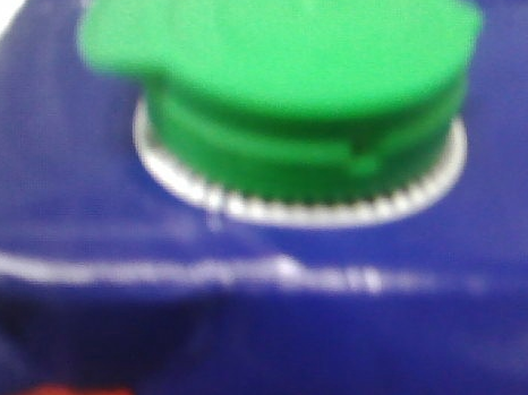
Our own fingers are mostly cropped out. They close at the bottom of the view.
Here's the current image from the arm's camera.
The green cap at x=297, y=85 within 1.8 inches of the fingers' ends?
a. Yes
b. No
b
